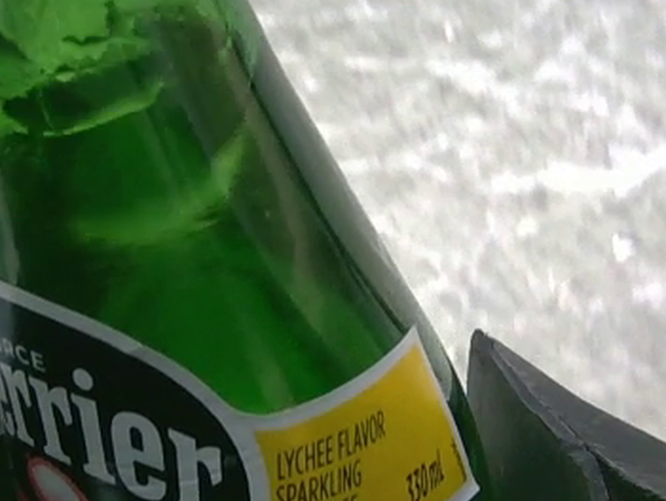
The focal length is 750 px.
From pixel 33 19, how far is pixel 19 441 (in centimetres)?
4.5

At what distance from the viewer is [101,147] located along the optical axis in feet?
0.229

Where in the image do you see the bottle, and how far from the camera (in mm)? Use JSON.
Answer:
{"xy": [171, 302], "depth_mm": 72}

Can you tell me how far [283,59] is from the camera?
47.2 centimetres

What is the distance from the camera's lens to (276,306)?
7.6 centimetres

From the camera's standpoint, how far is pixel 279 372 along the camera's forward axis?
76 millimetres

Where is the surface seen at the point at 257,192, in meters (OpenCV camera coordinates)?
(-0.008, -0.006, 0.076)

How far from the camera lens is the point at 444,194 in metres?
0.404

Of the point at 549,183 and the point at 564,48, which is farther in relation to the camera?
the point at 564,48

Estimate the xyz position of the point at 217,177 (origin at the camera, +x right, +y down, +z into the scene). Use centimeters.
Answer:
(-1.1, -0.7, 7.4)

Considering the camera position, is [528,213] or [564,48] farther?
[564,48]

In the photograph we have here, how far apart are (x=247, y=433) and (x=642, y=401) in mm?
301

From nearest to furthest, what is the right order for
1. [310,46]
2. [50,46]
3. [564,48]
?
[50,46] < [564,48] < [310,46]

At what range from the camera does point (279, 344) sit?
76 millimetres

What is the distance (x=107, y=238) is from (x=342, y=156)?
35.8 centimetres

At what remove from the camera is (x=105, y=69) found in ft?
0.223

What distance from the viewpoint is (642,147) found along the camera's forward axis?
40.2 centimetres

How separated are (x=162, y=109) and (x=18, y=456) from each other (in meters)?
0.044
